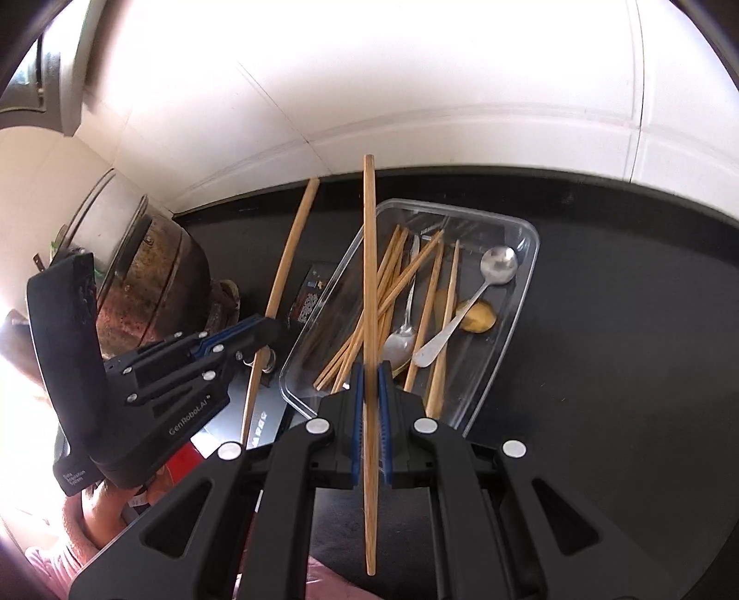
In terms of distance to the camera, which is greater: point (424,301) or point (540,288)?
Point (424,301)
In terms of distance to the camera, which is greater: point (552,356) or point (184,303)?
Point (184,303)
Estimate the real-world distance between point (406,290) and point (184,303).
30.7 centimetres
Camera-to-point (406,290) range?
32.7 centimetres
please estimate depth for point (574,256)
24.3 centimetres
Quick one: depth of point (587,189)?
23.8 centimetres
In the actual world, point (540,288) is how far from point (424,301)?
13.0 centimetres
